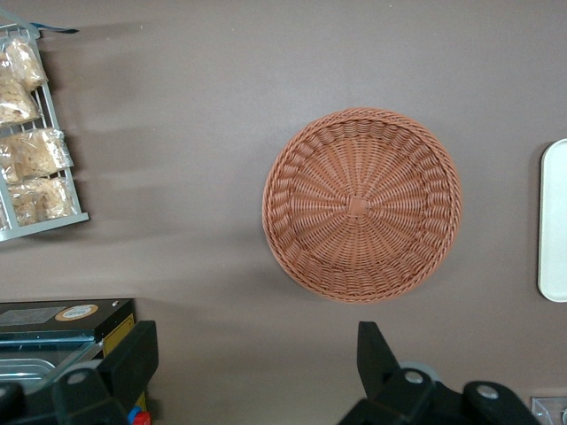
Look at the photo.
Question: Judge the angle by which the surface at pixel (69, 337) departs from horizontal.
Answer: 24 deg

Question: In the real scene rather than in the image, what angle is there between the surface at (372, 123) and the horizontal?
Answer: 64 deg

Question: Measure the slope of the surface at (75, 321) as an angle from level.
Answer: 88 deg

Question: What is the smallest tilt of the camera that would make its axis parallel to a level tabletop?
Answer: 81 deg

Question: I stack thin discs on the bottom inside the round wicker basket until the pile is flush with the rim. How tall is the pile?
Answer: 4.5 centimeters

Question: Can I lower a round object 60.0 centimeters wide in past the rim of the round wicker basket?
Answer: no

